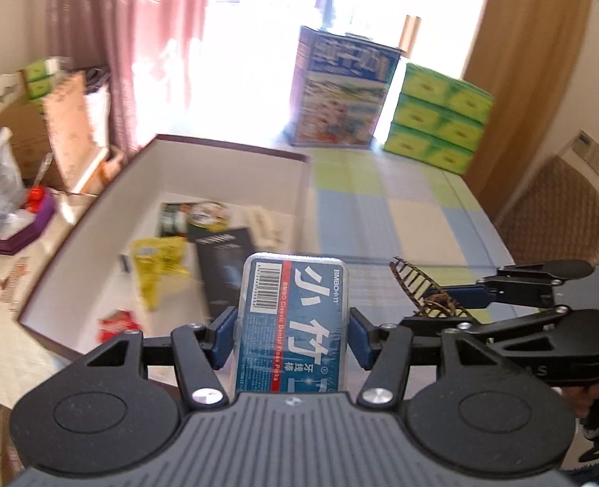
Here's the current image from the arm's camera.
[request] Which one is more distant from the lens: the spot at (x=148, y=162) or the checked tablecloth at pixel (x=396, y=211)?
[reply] checked tablecloth at pixel (x=396, y=211)
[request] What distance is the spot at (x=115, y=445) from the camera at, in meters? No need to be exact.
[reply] 0.04
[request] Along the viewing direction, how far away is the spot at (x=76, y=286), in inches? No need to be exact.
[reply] 10
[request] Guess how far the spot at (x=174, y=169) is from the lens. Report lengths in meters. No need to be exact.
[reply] 0.43
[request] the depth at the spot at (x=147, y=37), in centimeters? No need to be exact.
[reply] 104
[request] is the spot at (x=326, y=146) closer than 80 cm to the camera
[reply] Yes
